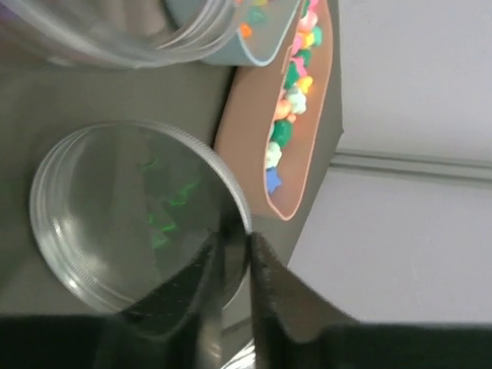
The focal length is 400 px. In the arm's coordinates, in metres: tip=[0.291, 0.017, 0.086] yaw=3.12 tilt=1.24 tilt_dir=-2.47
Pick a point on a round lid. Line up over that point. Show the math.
Round lid: at (130, 198)
Going straight down, the gripper lands at: (84, 215)
Gap right in the image: about -0.011 m (as if seen from straight overhead; perspective puts the point's pixel right of the landing spot)
Gap up in the image: about 0.015 m
Image right, in the arm's axes = (cos(yaw), sin(yaw)) = (cos(3.12), sin(3.12)) = (-1.000, 0.022)
Image up, in the arm's axes = (-sin(yaw), cos(yaw)) = (-0.022, -1.000)
Move = gap right * image right + gap up * image up = -0.011 * (-1.000, 0.022) + 0.015 * (-0.022, -1.000) = (0.011, -0.015) m
Target = tip + move = (0.291, 0.017) + (0.011, -0.015) = (0.302, 0.002) m
Length of the move = sqrt(0.011^2 + (-0.015)^2) = 0.019 m
Lined up to begin with (within 0.02 m)? 0.019 < 0.02, so yes
